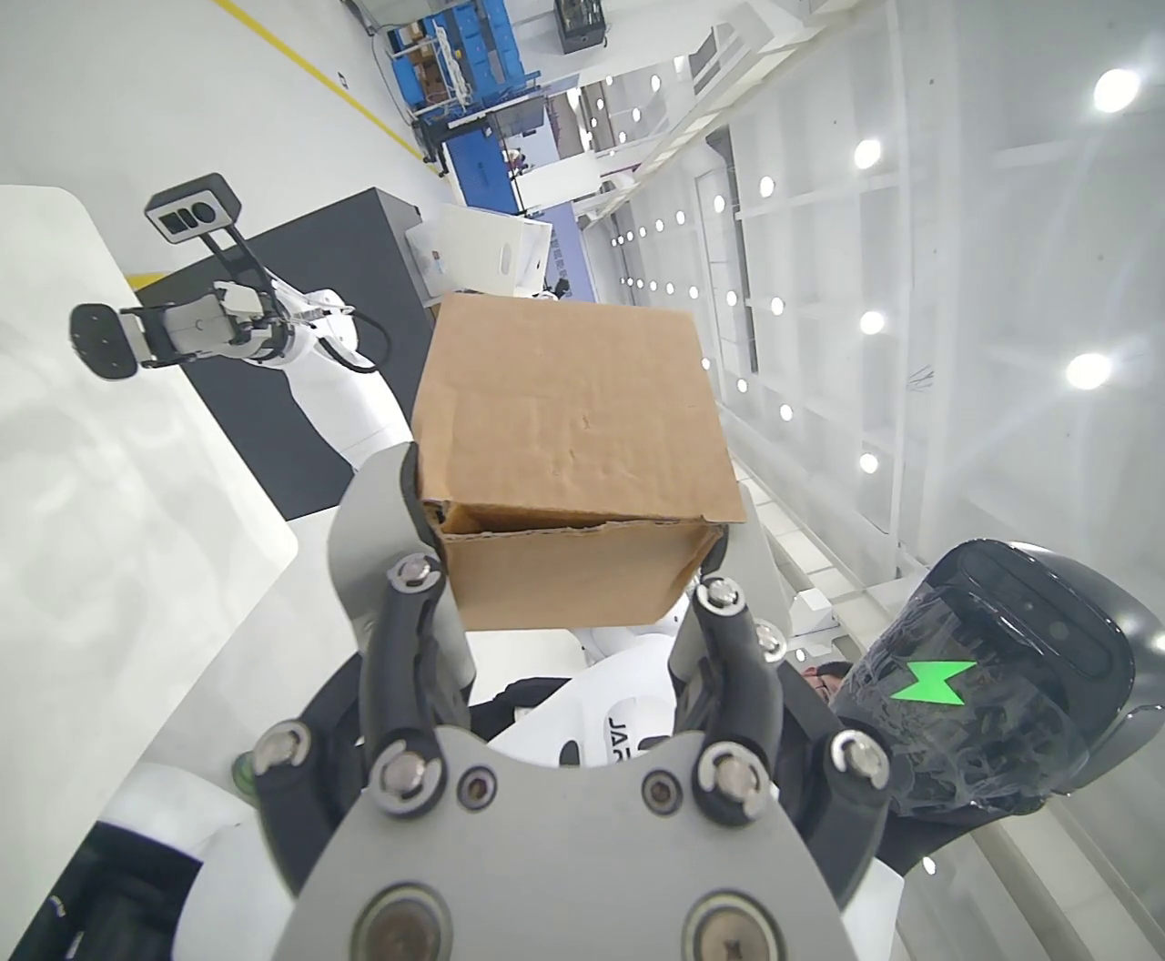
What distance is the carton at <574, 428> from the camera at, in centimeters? Around 11.1 centimeters.
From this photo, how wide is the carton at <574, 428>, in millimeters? Around 77 millimeters.
